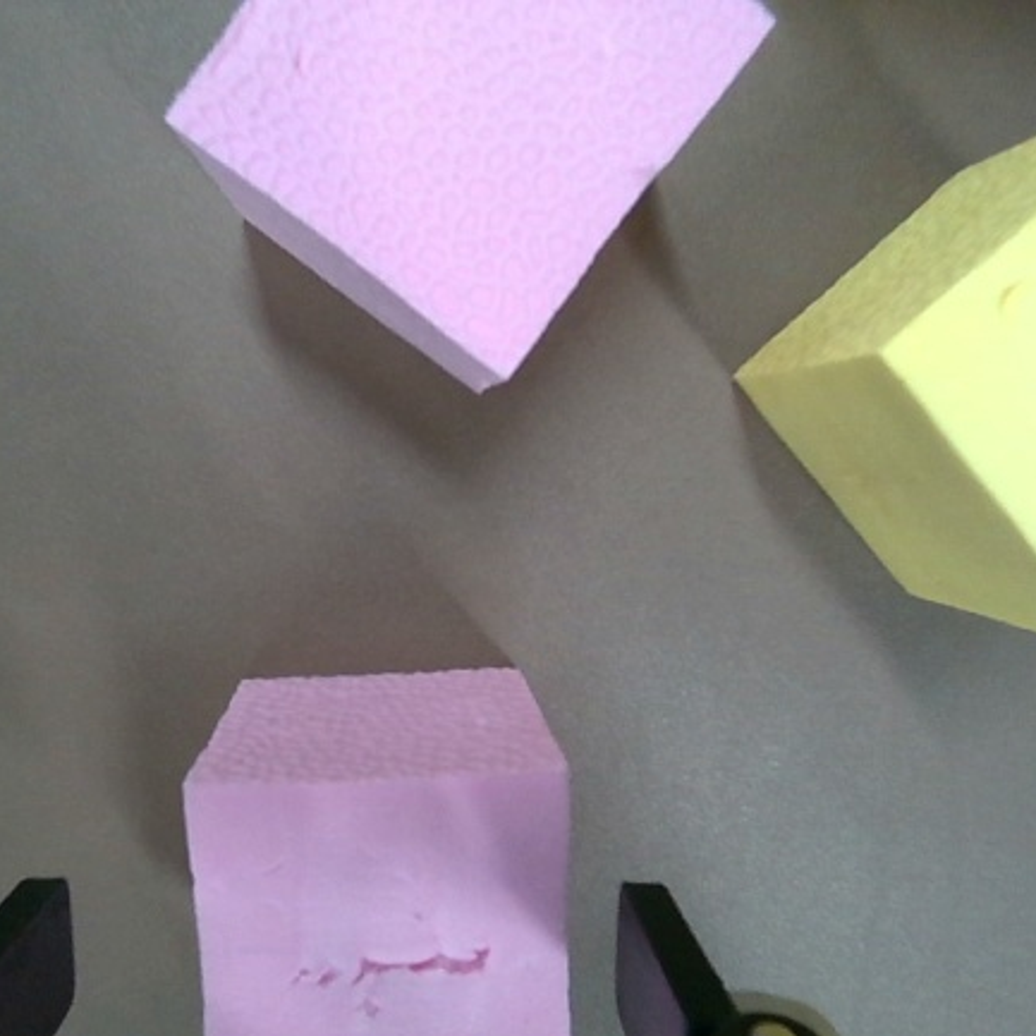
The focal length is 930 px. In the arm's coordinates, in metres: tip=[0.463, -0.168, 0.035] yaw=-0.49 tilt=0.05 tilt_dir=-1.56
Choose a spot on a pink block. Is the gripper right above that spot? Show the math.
Pink block: pixel (376, 907)
Where the gripper would land: (344, 935)
Offset right in the picture ≈ 0.006 m
Offset up in the picture ≈ 0.014 m
Picture right, in the arm's axes = (cos(yaw), sin(yaw)) = (cos(-0.49), sin(-0.49)) = (0.882, -0.471)
Picture up, in the arm's axes = (-sin(yaw), cos(yaw)) = (0.471, 0.882)
Move = offset right * picture right + offset up * picture up = 0.006 * (0.882, -0.471) + 0.014 * (0.471, 0.882) = (0.012, 0.010) m
Goal = tip + move = (0.463, -0.168) + (0.012, 0.010) = (0.475, -0.158) m
Length of the move = sqrt(0.012^2 + 0.010^2) = 0.016 m
Lined up (within 0.02 m)? 0.016 < 0.02, so yes
